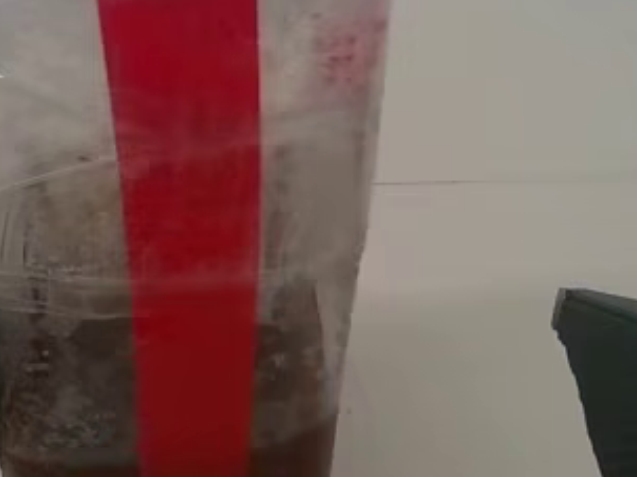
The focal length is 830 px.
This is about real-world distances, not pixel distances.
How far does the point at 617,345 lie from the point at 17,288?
0.06m

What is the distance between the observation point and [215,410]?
8.5 cm

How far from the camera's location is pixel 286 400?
8.9 cm

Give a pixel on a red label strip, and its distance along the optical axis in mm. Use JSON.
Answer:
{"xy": [175, 160], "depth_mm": 72}

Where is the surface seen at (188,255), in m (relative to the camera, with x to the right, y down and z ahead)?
(-0.012, 0.002, 0.076)

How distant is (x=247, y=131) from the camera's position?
0.07 meters

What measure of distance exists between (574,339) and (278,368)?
0.04 metres

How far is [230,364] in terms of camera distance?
83mm

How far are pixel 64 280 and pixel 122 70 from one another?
2.1 centimetres

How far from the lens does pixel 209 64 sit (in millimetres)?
69

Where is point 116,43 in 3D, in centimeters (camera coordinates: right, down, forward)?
(-1.7, -1.6, 6.7)

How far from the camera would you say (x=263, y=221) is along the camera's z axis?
0.08 m

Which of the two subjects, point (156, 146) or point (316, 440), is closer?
point (156, 146)

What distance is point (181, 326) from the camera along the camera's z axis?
7.9 centimetres

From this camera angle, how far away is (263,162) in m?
0.07

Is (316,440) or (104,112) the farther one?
(316,440)

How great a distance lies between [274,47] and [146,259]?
0.073 ft
